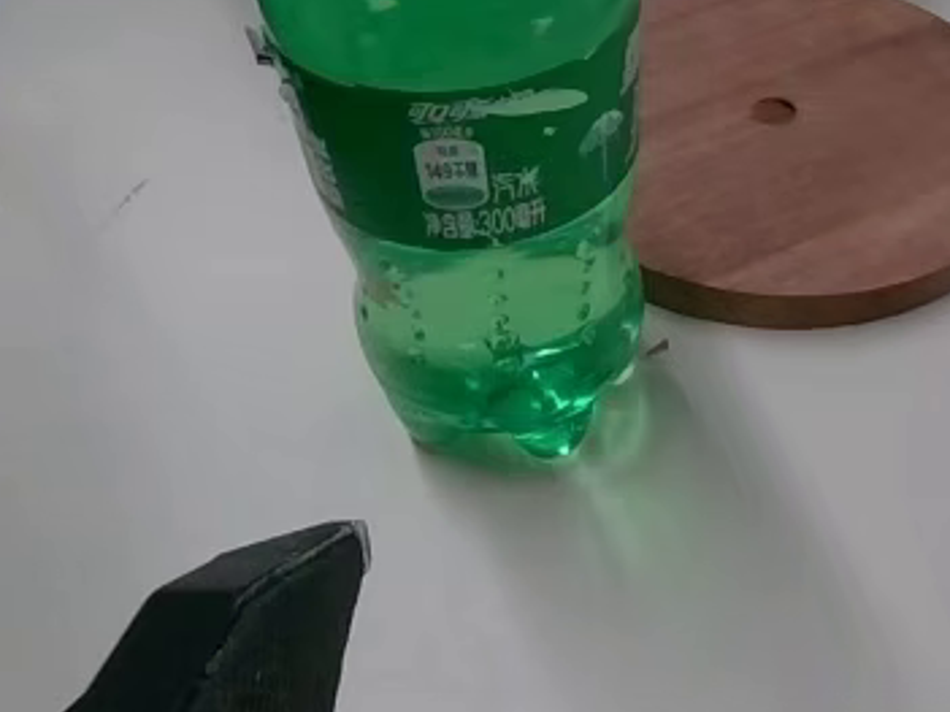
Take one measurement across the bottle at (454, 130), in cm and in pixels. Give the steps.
True span ≈ 5.3 cm
Edges: (301, 133), (634, 128)
Span in the image = √((634 − 301)² + (133 − 128)²) = 333 px
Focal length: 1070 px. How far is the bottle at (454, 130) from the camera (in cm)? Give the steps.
Depth = focal length × true span / span in the image = 1070 × 5.3 / 333 = 17.0 cm
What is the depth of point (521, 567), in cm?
21.8
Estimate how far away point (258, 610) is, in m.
0.08
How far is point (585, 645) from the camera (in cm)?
20.7
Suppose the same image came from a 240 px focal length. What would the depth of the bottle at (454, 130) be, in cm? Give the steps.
Depth = focal length × true span / span in the image = 240 × 5.3 / 333 = 3.8 cm
